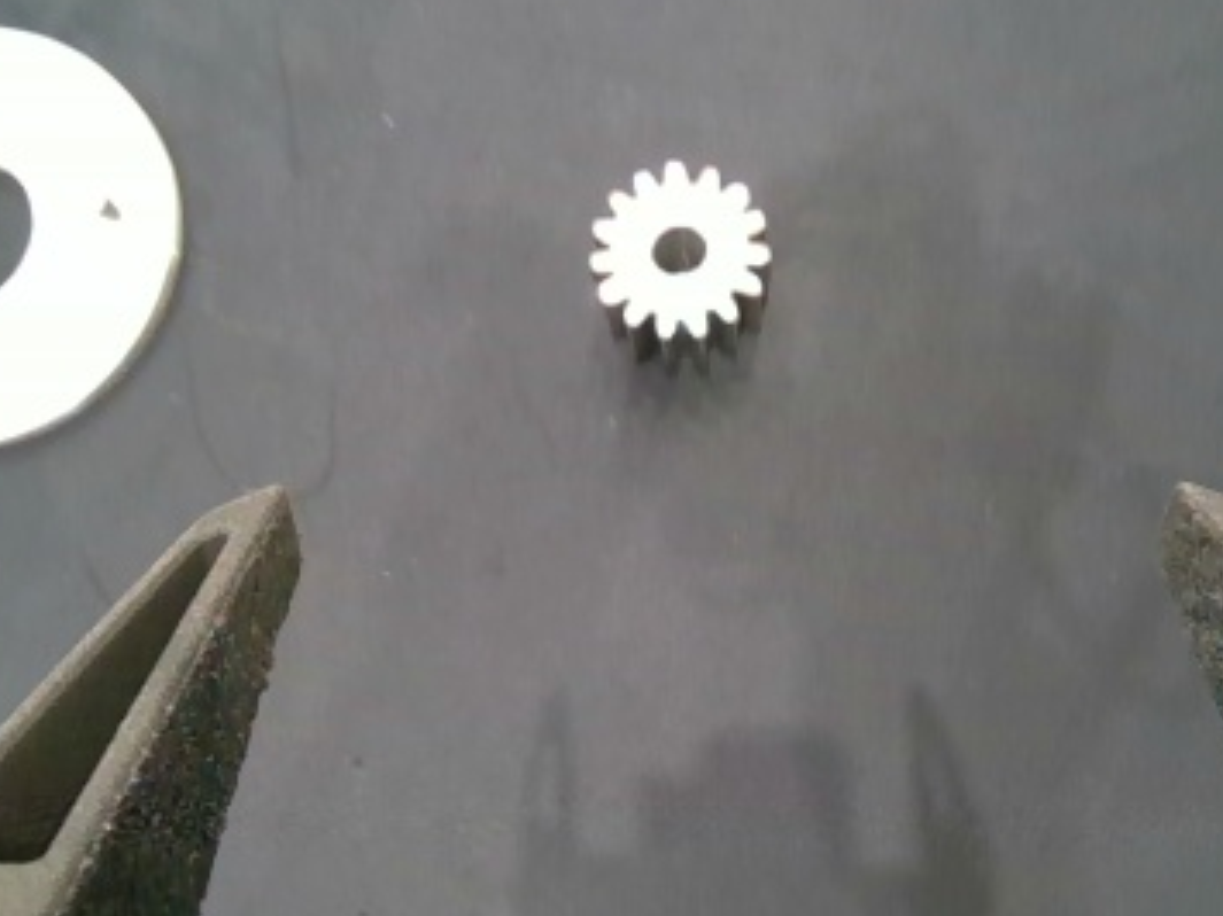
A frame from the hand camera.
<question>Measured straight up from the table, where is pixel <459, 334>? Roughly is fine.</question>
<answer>0 inches.</answer>
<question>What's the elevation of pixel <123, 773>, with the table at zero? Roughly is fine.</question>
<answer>10 inches.</answer>
